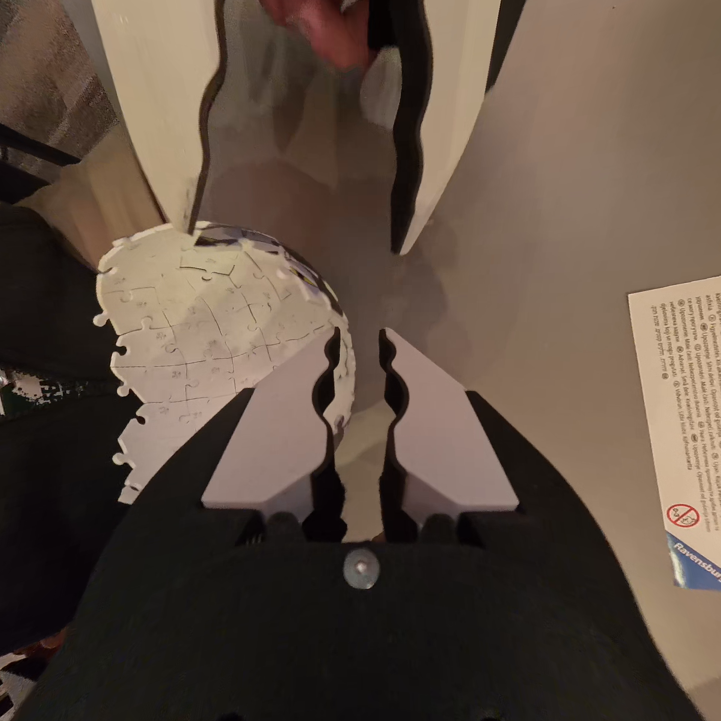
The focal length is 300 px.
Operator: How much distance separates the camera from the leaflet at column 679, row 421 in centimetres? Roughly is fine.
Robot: Close to 14 centimeters.
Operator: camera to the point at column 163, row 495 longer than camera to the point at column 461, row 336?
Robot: nope
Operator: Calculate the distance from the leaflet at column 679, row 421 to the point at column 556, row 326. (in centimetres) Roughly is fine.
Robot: roughly 7 centimeters
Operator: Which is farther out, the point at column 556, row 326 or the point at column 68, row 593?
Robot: The point at column 68, row 593 is the farther one.
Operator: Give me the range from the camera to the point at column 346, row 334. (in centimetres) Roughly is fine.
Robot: I'd say 15 centimeters.
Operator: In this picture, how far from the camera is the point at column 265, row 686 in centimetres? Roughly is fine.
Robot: Its depth is about 4 centimeters.
